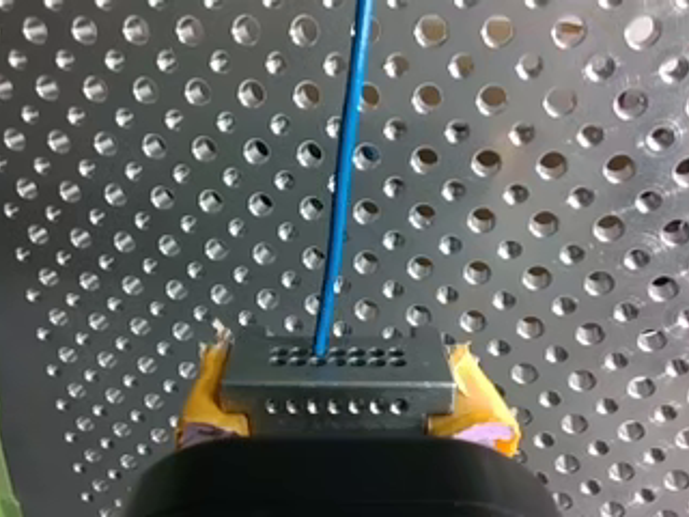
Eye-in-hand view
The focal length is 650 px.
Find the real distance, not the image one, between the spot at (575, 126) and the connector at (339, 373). approx. 5.2 inches
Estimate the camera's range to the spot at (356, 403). approx. 4.4 inches
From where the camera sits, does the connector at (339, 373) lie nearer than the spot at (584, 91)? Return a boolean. true
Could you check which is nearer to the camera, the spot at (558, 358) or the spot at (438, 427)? the spot at (438, 427)
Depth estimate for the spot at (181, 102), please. approx. 9.1 inches
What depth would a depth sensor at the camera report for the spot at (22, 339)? approx. 11.8 inches
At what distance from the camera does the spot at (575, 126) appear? approx. 8.0 inches
